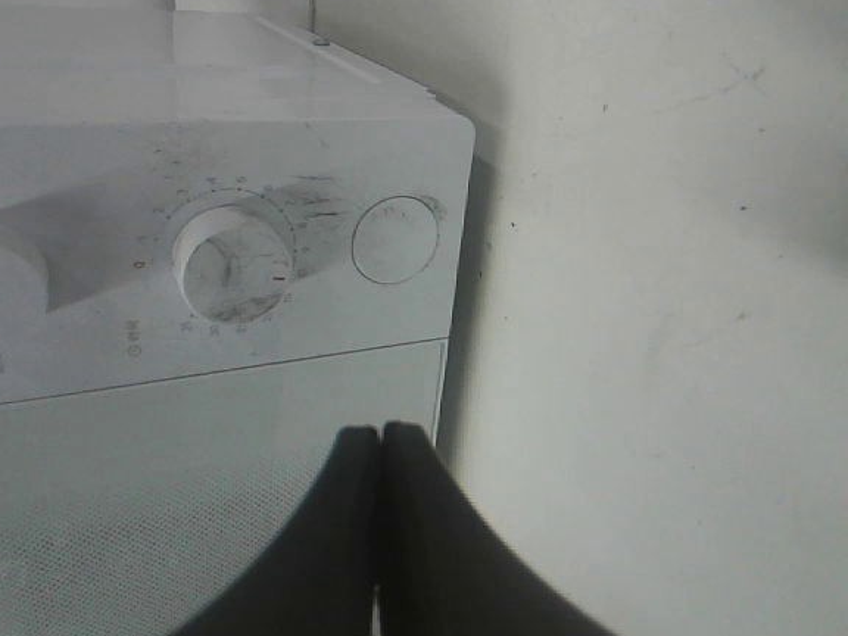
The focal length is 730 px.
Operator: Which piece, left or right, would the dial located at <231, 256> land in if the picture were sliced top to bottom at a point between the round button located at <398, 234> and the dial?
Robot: left
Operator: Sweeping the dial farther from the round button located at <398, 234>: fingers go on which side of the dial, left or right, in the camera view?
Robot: right
